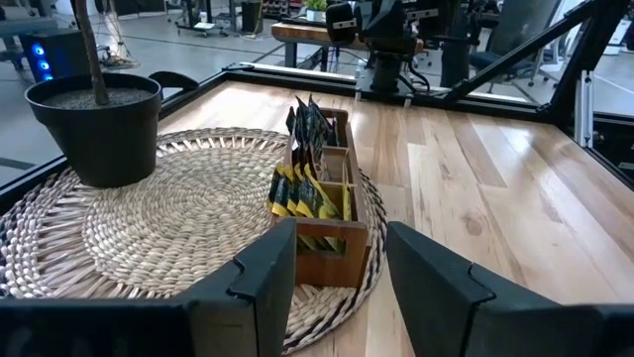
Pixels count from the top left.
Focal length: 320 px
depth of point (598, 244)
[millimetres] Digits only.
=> 342
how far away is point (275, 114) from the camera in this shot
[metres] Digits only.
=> 0.588
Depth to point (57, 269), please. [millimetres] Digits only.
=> 258
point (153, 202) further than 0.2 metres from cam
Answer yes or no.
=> yes
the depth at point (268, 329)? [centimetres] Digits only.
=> 6.7
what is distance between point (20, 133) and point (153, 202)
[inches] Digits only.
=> 109.6
